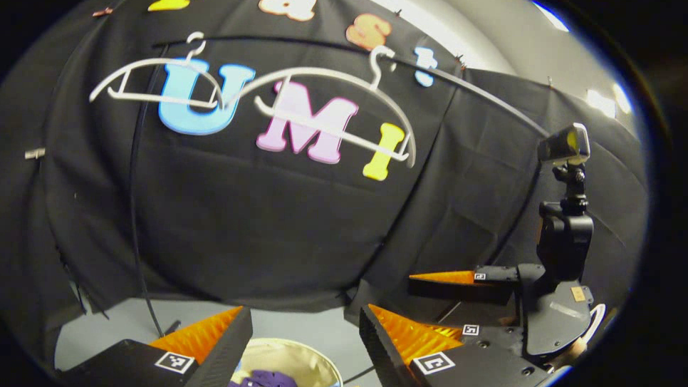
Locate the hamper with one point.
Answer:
(317, 365)

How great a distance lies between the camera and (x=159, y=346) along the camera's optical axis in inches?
2.26

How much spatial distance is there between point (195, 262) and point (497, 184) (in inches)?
53.25

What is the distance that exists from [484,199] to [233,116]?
3.483 feet

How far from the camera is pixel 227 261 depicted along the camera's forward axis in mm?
826

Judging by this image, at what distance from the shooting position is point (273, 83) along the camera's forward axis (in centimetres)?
64.7

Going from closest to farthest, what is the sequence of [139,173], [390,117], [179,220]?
[139,173] < [179,220] < [390,117]

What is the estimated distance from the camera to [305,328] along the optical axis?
0.964m

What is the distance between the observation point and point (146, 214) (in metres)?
0.608

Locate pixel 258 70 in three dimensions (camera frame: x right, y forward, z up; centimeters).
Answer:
(-25.6, 60.8, 46.2)

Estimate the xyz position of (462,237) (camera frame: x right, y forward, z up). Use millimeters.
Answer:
(551, 928, -216)

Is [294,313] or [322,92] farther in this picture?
[294,313]

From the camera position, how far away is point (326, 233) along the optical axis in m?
0.945

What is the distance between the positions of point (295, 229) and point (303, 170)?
0.273 metres

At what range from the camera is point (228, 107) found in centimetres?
61.6

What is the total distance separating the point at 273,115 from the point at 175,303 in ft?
3.701

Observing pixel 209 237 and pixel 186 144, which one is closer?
pixel 186 144

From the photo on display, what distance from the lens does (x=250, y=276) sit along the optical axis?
35.16 inches
